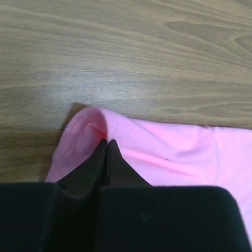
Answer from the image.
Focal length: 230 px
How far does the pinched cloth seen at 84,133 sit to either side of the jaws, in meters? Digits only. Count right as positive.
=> -0.017
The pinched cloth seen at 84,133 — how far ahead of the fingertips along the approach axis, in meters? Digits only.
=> 0.009
